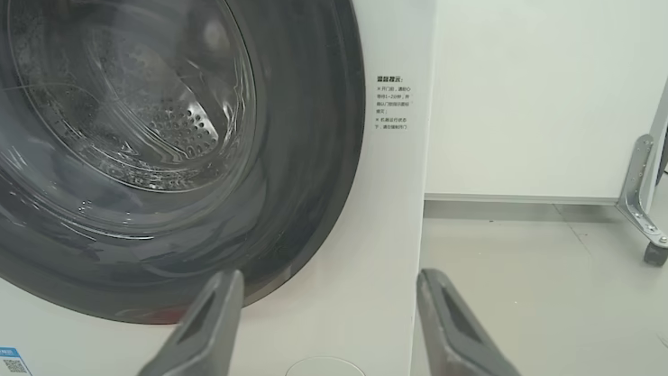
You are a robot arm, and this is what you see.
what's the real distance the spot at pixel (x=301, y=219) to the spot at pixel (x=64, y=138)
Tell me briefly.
I get 286 mm.
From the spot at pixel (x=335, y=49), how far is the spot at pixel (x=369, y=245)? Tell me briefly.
roughly 193 mm
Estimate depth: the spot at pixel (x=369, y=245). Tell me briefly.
Maybe 467 mm.
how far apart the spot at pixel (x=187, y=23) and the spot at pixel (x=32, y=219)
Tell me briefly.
About 278 mm.
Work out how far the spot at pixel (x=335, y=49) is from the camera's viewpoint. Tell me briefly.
I'd say 385 mm.
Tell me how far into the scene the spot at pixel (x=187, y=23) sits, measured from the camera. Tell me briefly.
447 mm, roughly.
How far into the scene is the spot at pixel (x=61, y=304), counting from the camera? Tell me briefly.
491 mm from the camera.
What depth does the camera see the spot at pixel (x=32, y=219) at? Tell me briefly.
Roughly 500 mm from the viewpoint.
